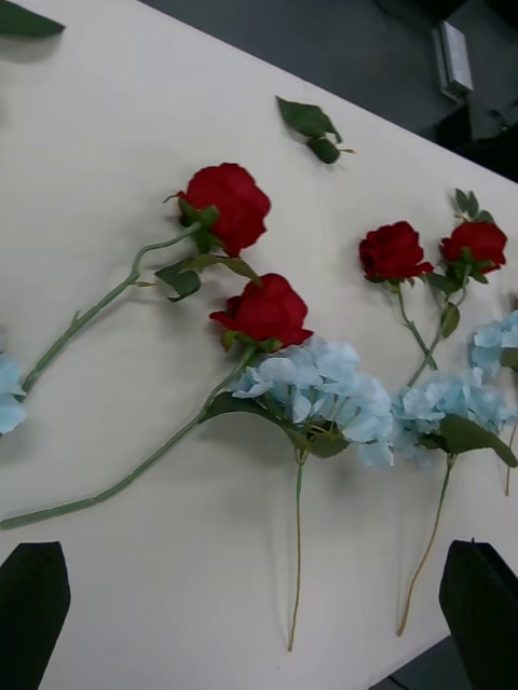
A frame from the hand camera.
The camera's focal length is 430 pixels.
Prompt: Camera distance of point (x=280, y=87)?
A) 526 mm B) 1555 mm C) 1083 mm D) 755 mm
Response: A

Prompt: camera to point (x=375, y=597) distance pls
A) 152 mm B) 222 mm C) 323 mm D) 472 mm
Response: D

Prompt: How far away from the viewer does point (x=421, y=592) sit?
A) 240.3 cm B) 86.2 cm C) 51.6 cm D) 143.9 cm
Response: C

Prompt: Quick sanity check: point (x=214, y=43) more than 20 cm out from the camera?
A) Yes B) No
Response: A

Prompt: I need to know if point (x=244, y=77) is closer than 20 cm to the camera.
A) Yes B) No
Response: B

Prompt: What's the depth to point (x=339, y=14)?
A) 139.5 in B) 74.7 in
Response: B

